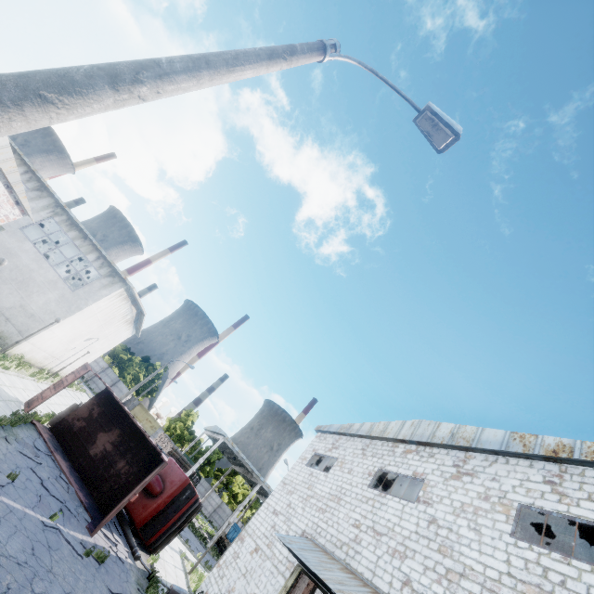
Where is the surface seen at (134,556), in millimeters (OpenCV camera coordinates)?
(-6804, 10836, 12406)

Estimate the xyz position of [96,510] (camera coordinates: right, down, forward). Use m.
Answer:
(-8.36, 8.94, 12.41)

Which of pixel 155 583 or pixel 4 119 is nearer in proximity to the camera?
pixel 4 119

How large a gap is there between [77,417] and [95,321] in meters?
10.5

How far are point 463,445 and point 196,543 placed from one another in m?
28.2

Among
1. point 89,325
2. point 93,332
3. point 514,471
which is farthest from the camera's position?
point 93,332

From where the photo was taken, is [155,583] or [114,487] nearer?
[155,583]

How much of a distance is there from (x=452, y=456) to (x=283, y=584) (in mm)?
8848

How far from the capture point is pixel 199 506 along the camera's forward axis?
645 inches

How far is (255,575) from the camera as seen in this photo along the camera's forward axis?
1395 cm

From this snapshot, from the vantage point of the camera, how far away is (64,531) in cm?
934

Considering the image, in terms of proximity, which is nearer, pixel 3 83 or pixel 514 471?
pixel 3 83

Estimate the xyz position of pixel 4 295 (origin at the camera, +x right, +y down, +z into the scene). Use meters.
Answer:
(-18.42, -0.09, 18.69)

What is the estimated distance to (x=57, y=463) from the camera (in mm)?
12750

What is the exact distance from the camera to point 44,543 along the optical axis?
8.05 metres

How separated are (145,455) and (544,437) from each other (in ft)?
53.6

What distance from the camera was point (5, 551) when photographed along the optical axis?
6.63m

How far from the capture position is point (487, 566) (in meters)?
8.16

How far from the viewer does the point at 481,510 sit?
31.2 ft

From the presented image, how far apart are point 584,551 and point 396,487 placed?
28.8ft

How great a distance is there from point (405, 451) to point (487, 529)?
5.19 m

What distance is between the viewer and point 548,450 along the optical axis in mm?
9297

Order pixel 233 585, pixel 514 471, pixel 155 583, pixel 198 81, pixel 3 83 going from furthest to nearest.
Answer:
1. pixel 233 585
2. pixel 155 583
3. pixel 514 471
4. pixel 198 81
5. pixel 3 83
